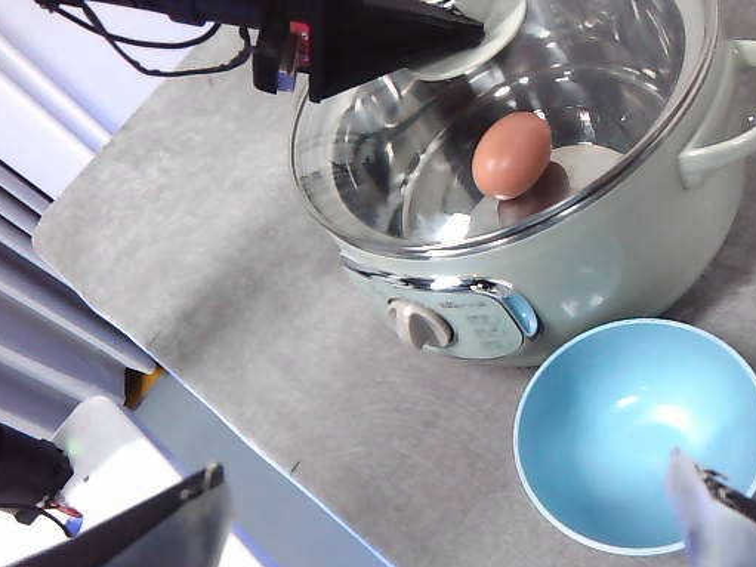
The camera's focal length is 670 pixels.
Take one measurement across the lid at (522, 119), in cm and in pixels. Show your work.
True size ≈ 21.8 cm
Edge pixels: (311, 210), (715, 38)
Size in the image = √((715 − 311)² + (210 − 38)²) = 439 px
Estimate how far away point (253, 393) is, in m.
0.509
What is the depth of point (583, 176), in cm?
45.6
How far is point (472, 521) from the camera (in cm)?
39.1
